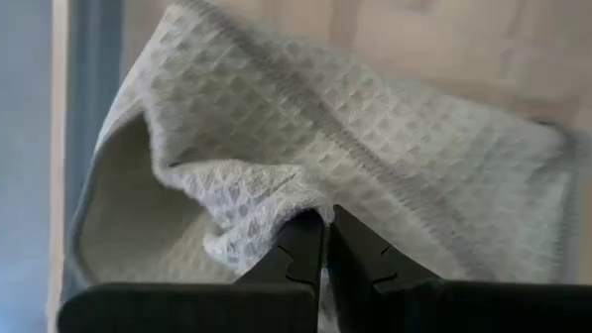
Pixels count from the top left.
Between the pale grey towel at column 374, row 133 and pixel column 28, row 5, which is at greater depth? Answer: pixel column 28, row 5
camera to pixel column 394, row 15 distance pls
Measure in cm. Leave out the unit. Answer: 17.9
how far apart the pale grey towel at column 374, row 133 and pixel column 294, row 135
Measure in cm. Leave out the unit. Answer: 3.1
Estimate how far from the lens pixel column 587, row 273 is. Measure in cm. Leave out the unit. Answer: 19.5
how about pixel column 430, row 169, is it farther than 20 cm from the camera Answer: No
